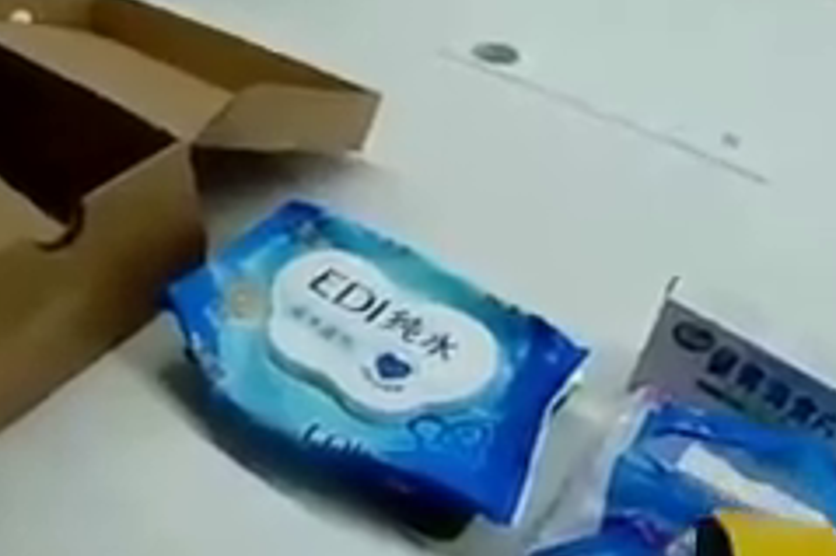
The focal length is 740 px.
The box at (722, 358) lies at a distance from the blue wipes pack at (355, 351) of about 16.4 cm.
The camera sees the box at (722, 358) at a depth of 28.8 cm.
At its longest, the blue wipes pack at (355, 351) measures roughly 17.1 cm.
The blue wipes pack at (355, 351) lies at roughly 31.3 cm from the camera.
